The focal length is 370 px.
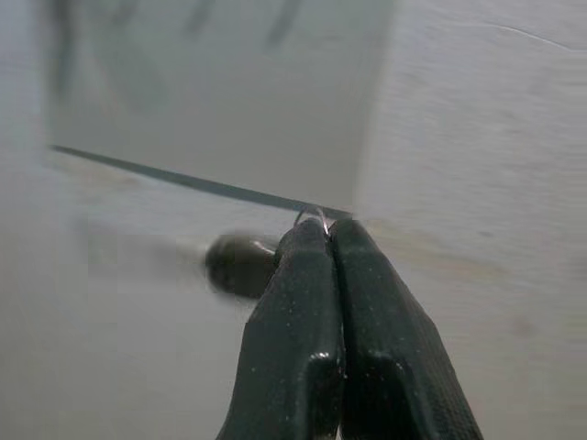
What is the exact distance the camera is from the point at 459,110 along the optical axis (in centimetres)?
23.3

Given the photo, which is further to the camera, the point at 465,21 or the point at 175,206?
the point at 175,206

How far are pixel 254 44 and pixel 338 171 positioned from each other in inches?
4.09

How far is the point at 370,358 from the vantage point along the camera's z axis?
2.26 inches

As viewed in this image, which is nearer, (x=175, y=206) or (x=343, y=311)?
(x=343, y=311)

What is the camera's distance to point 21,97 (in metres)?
0.330

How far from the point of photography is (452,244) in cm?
26.5

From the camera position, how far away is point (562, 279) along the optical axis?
0.821ft

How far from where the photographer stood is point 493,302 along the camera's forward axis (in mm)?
271

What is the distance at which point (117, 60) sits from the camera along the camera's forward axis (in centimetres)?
28.6

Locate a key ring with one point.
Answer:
(312, 214)

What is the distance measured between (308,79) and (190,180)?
0.421ft

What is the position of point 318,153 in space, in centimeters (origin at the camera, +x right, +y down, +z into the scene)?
(1.8, -4.5, 26.7)

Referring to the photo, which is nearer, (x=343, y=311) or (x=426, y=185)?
(x=343, y=311)

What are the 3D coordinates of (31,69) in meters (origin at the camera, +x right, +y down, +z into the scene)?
(-0.220, -0.124, 0.314)

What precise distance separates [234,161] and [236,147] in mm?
12

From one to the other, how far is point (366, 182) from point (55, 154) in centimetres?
28.4

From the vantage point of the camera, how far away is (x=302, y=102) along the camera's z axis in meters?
0.256
